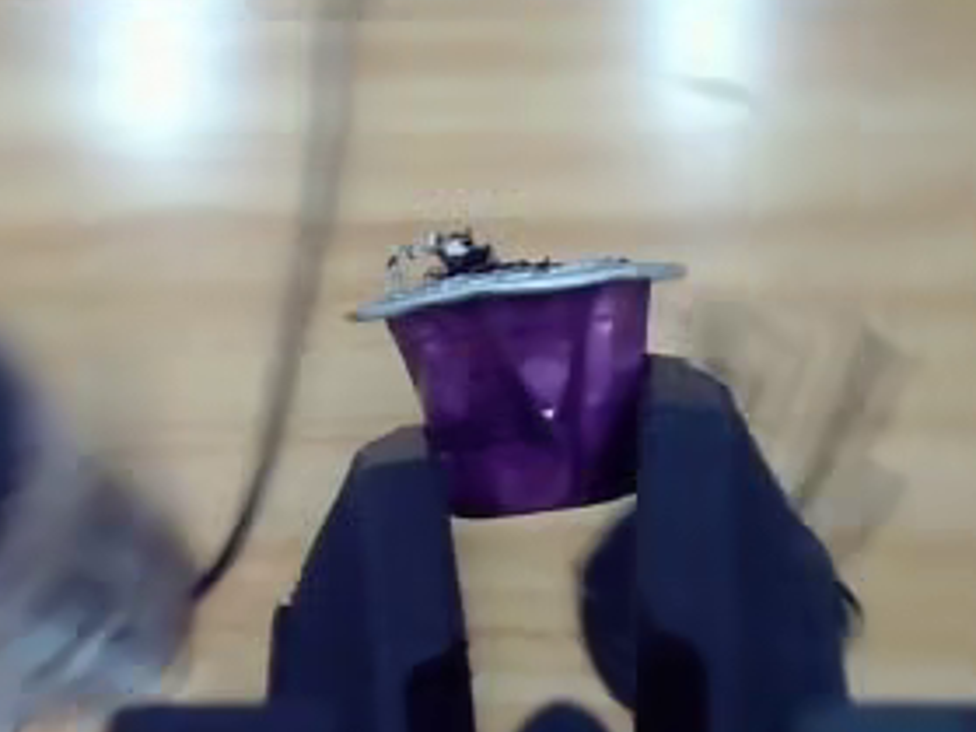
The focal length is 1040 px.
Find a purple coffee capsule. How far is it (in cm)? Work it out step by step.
Location: (529, 351)
Opposite edges: (483, 515), (522, 262)
Apparent span = sqrt((522 - 483)**2 + (515 - 262)**2) = 256 px
Physical span ~ 2.8 cm
Depth = focal length * physical span / apparent span = 1040 * 2.8 / 256 = 11.4 cm
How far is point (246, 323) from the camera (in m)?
0.493
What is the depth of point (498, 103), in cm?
54.2
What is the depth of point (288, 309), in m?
0.496
